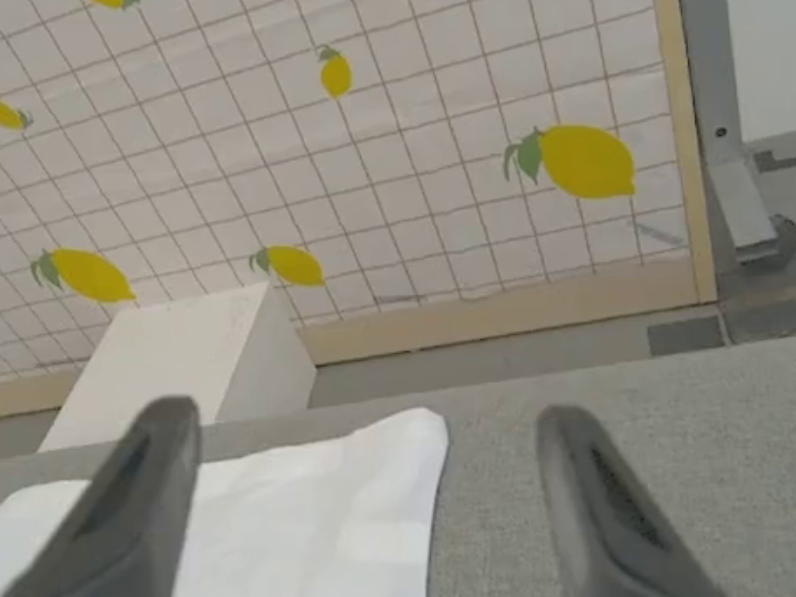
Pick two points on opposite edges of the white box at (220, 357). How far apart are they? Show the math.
Actual span ≈ 26.8 cm
Edge pixels: (77, 381), (301, 344)
Apparent span = √((301 − 77)² + (381 − 344)²) = 227 px
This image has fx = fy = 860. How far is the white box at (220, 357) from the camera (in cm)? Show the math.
Distance from the camera = focal length × actual span ÷ apparent span = 860 × 26.8 ÷ 227 = 101.5 cm
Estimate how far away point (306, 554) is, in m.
0.365
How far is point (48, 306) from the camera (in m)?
1.125
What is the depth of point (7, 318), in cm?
115.4
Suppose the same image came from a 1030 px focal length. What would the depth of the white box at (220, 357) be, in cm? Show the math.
Distance from the camera = focal length × actual span ÷ apparent span = 1030 × 26.8 ÷ 227 = 121.6 cm
